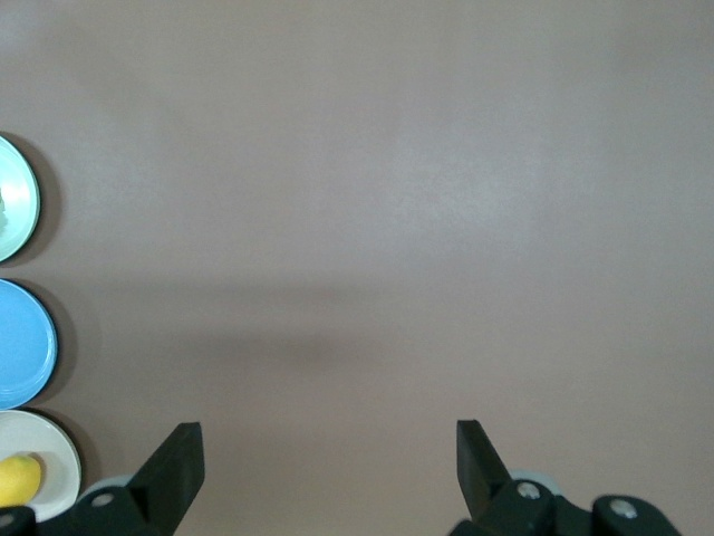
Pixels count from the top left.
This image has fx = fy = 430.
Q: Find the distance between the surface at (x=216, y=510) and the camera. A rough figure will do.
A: About 66 centimeters
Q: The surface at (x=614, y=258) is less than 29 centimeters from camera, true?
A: No
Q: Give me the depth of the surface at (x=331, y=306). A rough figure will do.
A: About 62 centimeters
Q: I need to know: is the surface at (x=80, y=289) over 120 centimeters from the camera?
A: No
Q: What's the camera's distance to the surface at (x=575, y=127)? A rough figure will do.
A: About 58 centimeters
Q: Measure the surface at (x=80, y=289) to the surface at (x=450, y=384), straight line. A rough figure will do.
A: About 56 centimeters
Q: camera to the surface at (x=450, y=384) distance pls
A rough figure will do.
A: About 62 centimeters
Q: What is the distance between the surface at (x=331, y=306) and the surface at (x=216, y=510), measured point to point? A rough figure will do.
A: About 37 centimeters
